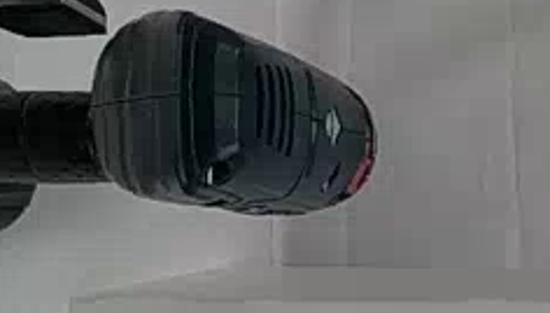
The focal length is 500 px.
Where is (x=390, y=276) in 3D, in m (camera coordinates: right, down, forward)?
(0.092, 0.096, 0.390)

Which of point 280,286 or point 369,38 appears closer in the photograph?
point 280,286

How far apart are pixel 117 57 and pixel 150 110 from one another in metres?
0.02

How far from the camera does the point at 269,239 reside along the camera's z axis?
78.5 centimetres

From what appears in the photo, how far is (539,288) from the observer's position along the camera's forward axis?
0.971 ft

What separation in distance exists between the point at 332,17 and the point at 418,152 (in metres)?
0.29

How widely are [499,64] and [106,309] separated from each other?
0.76 meters

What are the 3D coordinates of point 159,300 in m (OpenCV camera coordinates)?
(-0.065, 0.082, 0.293)

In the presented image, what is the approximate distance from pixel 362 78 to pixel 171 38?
78.6 centimetres

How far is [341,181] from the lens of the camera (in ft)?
0.52

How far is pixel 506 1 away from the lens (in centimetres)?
84.3

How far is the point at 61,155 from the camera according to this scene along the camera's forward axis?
147mm

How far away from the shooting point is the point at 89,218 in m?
0.33

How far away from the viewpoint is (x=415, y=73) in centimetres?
85.2

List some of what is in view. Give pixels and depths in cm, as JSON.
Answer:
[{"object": "drill", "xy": [271, 122], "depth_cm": 11.9}]

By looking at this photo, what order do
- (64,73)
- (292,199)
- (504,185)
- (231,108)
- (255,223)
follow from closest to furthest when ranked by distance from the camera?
(231,108) < (292,199) < (64,73) < (255,223) < (504,185)

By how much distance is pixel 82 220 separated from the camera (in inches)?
12.62

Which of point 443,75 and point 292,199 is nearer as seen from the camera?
point 292,199
